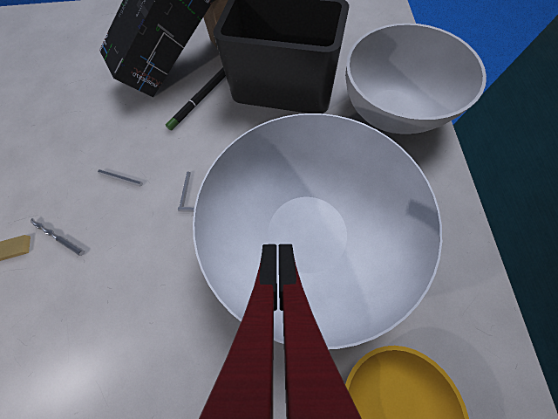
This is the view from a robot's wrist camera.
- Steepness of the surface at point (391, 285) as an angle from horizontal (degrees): 58
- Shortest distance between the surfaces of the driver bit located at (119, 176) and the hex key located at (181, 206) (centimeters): 4.7
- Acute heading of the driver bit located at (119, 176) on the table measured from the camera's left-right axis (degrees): 18
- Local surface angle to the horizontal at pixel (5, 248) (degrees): 0
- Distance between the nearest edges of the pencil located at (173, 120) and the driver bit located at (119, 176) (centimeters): 7.2
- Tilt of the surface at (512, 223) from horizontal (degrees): 90
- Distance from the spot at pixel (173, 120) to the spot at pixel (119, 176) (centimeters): 8.8
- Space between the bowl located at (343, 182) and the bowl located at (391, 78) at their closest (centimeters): 3.5
